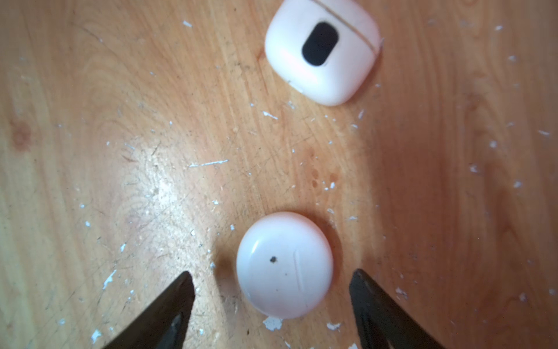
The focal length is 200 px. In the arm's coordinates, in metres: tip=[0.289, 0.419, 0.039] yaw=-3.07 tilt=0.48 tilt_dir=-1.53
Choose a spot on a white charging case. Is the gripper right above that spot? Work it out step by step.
White charging case: at (322, 37)
Where the gripper would land: (270, 277)
Gap right in the picture: about 0.024 m
Gap up in the picture: about 0.108 m
Picture right, in the arm's axes = (cos(yaw), sin(yaw)) = (cos(-3.07), sin(-3.07)) = (-0.997, -0.072)
Picture up, in the arm's axes = (-sin(yaw), cos(yaw)) = (0.072, -0.997)
Move = gap right * picture right + gap up * picture up = 0.024 * (-0.997, -0.072) + 0.108 * (0.072, -0.997) = (-0.016, -0.109) m
Target = tip + move = (0.289, 0.419) + (-0.016, -0.109) = (0.273, 0.310) m
Length of the move = sqrt((-0.016)^2 + (-0.109)^2) = 0.110 m
Lined up (within 0.02 m)? 0.110 >= 0.02, so no
